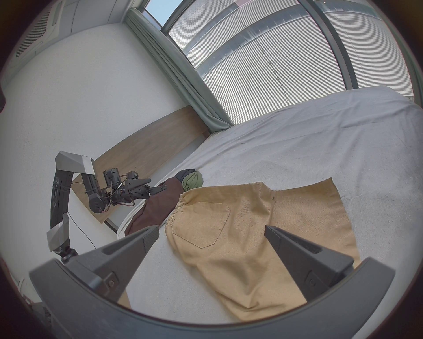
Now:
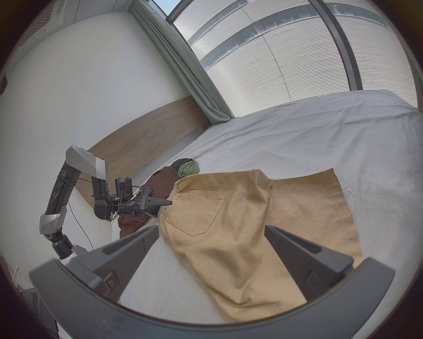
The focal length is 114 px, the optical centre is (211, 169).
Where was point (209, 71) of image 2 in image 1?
[206, 79]
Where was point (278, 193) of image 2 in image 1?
[280, 203]
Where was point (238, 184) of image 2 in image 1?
[242, 197]
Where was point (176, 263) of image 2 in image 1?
[187, 274]
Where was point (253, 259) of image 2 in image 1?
[259, 268]
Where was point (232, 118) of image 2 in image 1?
[232, 125]
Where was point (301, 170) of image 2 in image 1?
[301, 179]
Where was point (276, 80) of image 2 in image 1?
[273, 85]
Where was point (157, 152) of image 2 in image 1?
[160, 162]
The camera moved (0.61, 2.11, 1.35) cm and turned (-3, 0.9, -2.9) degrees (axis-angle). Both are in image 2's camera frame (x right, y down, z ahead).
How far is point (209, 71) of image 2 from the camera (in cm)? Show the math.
In image 1: (206, 79)
Lens distortion: too large to triangulate
Depth by eye ≈ 101.6 cm
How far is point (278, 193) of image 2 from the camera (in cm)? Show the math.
In image 1: (280, 203)
Lens distortion: too large to triangulate
Depth by eye ≈ 20.9 cm
